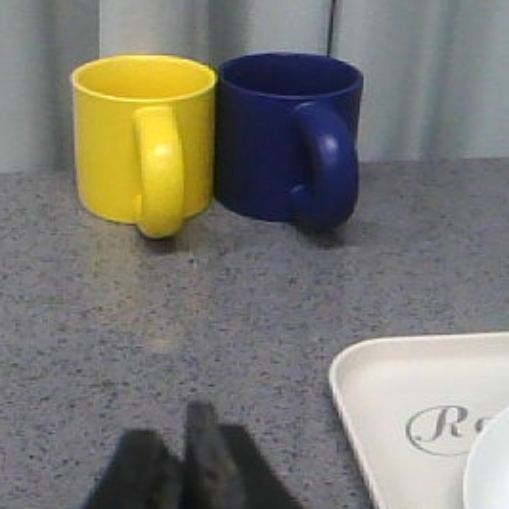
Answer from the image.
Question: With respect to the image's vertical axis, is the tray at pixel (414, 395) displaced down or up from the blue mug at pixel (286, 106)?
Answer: down

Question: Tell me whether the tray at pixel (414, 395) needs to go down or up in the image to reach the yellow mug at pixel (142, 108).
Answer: up

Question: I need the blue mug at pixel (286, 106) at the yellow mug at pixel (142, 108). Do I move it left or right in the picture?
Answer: left

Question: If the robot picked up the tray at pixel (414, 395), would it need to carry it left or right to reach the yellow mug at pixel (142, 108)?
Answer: left

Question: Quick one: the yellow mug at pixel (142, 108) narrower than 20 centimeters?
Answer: yep

